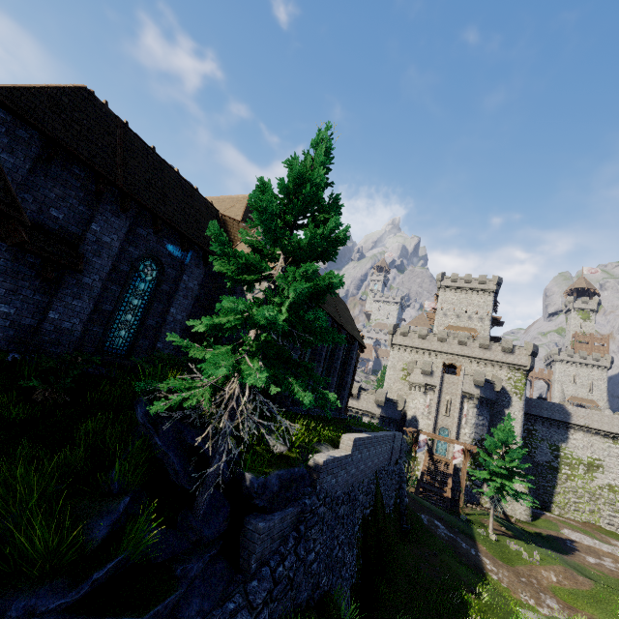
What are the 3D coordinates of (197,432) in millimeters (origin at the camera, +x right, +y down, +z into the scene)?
(-2518, 2780, 6977)

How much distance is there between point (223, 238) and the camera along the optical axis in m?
7.37

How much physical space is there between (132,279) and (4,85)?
19.2 ft

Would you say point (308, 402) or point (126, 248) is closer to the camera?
point (308, 402)

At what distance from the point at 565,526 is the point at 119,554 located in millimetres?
54036

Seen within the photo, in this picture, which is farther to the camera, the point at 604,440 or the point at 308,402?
the point at 604,440

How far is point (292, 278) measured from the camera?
20.9 feet

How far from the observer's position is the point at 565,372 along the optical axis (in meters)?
77.6

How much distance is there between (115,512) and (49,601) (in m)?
1.36

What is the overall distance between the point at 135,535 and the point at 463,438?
4655 centimetres

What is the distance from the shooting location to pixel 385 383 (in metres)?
52.4

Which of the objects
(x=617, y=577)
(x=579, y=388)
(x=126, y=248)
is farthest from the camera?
(x=579, y=388)

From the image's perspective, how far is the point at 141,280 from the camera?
38.4 feet

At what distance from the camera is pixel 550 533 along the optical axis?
3559cm

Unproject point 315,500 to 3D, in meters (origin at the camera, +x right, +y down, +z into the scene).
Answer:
(0.19, 5.74, 9.30)

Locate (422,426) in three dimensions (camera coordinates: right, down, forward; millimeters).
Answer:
(16383, 16945, 45000)

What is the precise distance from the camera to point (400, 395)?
151 ft

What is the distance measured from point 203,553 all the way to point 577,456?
6030 centimetres

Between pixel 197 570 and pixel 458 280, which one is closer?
pixel 197 570

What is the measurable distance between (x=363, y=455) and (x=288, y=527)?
6.82 meters

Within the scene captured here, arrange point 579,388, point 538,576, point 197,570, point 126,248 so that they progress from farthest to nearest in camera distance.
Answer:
point 579,388 → point 538,576 → point 126,248 → point 197,570

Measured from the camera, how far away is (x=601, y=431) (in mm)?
45500

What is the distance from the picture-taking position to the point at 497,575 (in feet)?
70.5
